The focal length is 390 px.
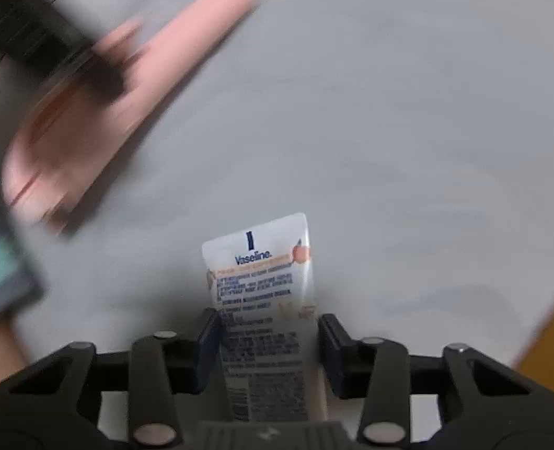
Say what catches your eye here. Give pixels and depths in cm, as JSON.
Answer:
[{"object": "white Vaseline tube", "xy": [263, 290], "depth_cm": 12.2}]

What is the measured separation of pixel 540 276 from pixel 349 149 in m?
0.112

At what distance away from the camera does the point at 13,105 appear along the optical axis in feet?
0.556

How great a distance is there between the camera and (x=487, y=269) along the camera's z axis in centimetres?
15.6

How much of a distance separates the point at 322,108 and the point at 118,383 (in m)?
0.142

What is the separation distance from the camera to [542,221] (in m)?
0.163

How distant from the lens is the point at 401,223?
0.528ft

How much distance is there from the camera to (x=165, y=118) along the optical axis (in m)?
0.171

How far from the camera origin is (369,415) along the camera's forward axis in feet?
0.203

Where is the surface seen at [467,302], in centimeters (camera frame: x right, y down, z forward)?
(8.3, 3.3, 15.3)

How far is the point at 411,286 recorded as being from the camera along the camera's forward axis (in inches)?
6.07

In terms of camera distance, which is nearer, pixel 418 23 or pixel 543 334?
pixel 543 334

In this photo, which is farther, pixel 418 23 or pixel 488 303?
pixel 418 23

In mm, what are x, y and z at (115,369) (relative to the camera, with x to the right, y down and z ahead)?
(-37, 33, 80)

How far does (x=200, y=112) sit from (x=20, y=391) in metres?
0.139

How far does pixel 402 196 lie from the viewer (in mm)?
164

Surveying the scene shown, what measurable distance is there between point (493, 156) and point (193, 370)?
167mm
